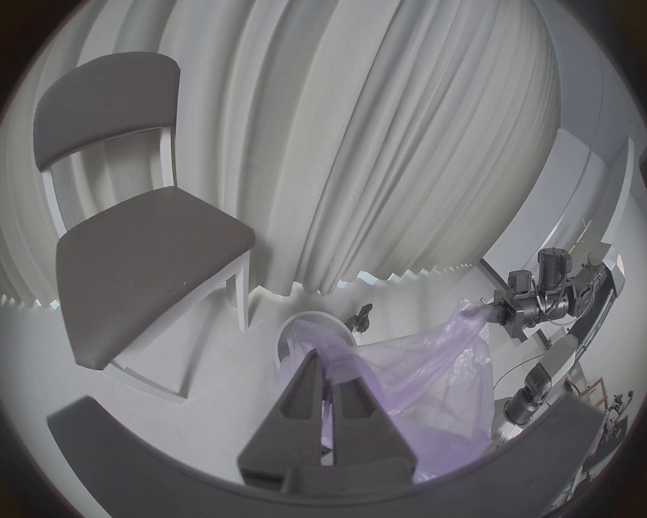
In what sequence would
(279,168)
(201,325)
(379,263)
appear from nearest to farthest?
(279,168) → (201,325) → (379,263)

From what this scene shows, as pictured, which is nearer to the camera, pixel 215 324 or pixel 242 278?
pixel 242 278

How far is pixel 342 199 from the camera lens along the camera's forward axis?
0.531 m

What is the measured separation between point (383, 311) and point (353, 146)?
812 millimetres

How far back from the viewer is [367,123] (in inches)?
15.45

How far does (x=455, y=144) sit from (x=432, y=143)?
0.441ft

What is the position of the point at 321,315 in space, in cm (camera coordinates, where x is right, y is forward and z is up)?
(-0.5, 50.9, -16.7)

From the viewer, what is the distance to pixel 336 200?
21.71 inches

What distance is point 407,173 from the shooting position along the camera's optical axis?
57.5 cm

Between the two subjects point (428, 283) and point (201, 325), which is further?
point (428, 283)

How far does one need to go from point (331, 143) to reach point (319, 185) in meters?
0.114

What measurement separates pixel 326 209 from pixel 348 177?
141mm

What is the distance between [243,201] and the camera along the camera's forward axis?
399mm

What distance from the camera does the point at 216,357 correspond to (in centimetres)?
49.4

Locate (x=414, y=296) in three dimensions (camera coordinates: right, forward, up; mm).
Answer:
(638, 1117, -254)

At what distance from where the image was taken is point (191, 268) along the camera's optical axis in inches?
9.12

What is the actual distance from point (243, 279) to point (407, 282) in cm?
114.1

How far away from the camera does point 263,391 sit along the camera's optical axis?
1.544ft

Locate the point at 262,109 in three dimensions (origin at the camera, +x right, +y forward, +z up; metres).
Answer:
(-0.123, 0.276, 0.307)

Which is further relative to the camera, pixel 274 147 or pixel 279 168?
pixel 279 168

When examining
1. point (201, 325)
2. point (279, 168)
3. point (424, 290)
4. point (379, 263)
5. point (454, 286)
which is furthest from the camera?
point (454, 286)

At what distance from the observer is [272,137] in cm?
35.6

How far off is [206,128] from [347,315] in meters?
0.878
